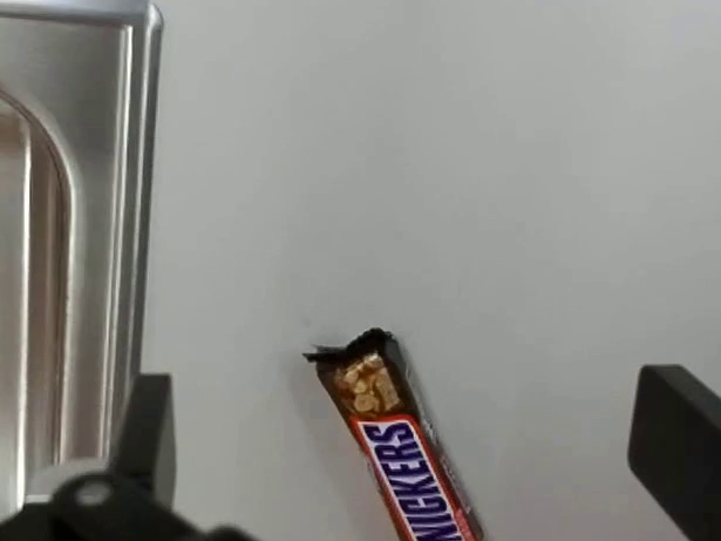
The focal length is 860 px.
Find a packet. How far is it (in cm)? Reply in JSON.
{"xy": [405, 457], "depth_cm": 34.7}
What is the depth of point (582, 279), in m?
0.346
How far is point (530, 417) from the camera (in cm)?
36.5
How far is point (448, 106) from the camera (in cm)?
32.7
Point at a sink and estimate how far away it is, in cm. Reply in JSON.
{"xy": [101, 247], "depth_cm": 34.4}
